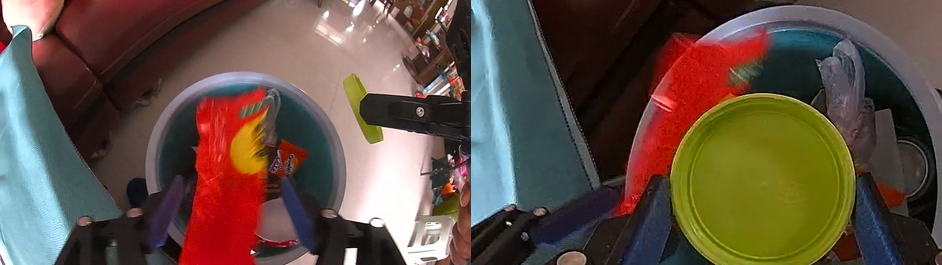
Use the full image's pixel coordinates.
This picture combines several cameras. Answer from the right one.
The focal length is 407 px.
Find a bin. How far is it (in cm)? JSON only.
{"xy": [940, 132], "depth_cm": 18.6}
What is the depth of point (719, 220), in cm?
12.3
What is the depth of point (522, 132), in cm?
29.1
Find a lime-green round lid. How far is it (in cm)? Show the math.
Pixel: (765, 185)
Edge pixels: (698, 119), (829, 251)
Size in pixels = sqrt((829 - 698)**2 + (251 - 119)**2) = 186 px
True size ~ 5.7 cm
Depth = focal length * true size / size in pixels = 407 * 5.7 / 186 = 12.5 cm
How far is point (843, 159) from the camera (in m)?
0.118
